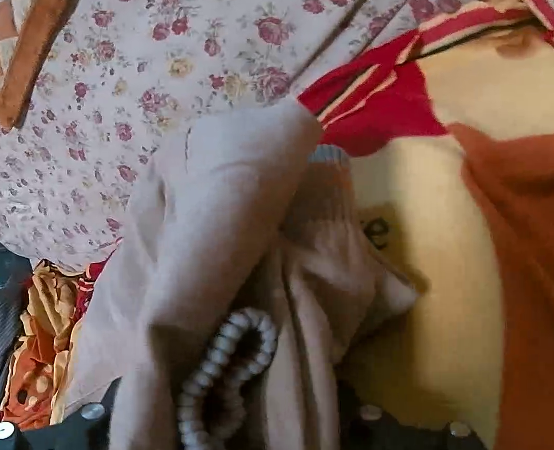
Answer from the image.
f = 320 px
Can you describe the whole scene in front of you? A crumpled, pale pinkish-grey garment is bunched up in the middle, with a beaded-looking, rope-like trim curling near the bottom. Behind it are a pale fabric with pink flowers and a boldly coloured cloth in yellow, red and brown. Dark parts with small round metallic ends show at the bottom left and right edges.
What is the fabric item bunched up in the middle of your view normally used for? Wearing as clothing
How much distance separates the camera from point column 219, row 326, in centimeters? 8.2
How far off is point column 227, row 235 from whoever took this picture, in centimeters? 8.5
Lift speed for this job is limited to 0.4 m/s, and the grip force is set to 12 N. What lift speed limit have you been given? 0.4 m/s
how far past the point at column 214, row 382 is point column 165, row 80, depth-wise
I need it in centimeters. 21.7
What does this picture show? It shows a bunched-up pale garment lying among a flowered fabric and a colourful yellow, red and brown cloth.
